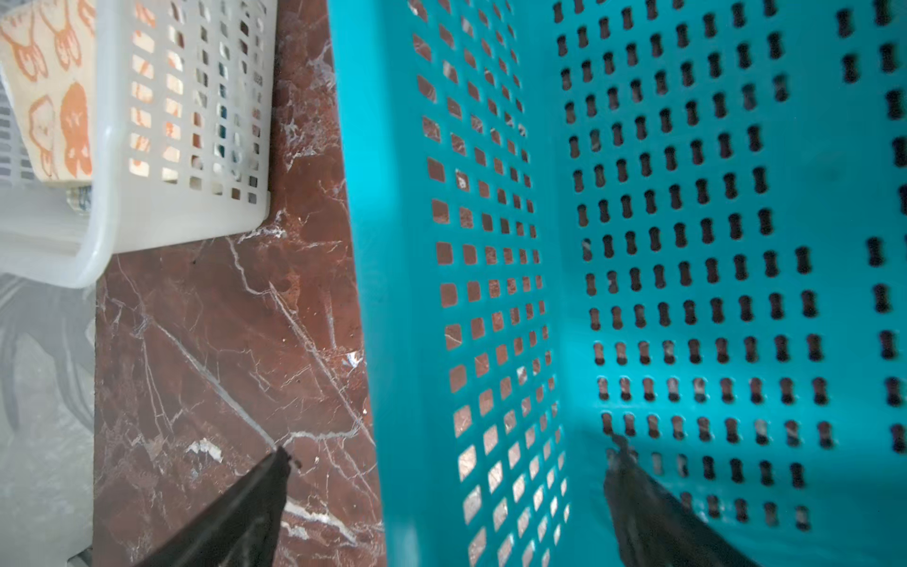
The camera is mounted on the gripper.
Vertical gripper aim correction toward the white basket at pixel x=209, y=201 (wrist cam) ... up
Vertical gripper aim correction toward the teal basket at pixel x=628, y=174 (wrist cam) ... up
the white basket at pixel x=209, y=201 lateral offset relative to the gripper (cm; positive means right) ... -13
the teal basket at pixel x=628, y=174 sideways correction (cm; positive means right) ... 8
the white basket at pixel x=209, y=201 approach-axis distance ahead of gripper (cm) ... 13
the teal basket at pixel x=628, y=174 forward separation from the jaw tips along the approach axis (cm) ... 8
